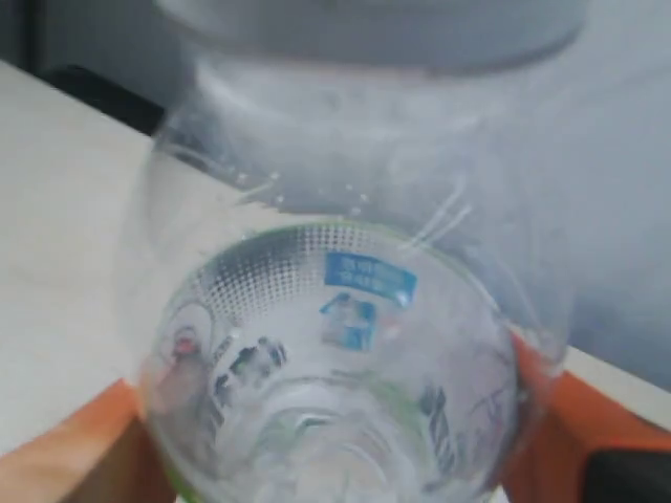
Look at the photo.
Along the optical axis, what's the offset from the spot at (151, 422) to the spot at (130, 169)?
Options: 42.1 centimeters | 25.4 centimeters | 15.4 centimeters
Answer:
42.1 centimeters
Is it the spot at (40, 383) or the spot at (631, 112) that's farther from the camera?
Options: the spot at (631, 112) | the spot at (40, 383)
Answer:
the spot at (631, 112)
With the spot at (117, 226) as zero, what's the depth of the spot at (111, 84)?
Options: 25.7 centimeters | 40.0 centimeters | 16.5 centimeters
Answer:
25.7 centimeters
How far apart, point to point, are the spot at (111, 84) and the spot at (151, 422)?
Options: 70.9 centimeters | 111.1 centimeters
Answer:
70.9 centimeters
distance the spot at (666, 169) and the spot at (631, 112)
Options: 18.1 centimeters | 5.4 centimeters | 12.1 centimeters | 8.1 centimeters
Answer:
5.4 centimeters
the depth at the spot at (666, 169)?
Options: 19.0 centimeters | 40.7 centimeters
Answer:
40.7 centimeters
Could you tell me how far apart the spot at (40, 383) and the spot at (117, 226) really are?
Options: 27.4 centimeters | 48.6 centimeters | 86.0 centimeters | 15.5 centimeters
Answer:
15.5 centimeters
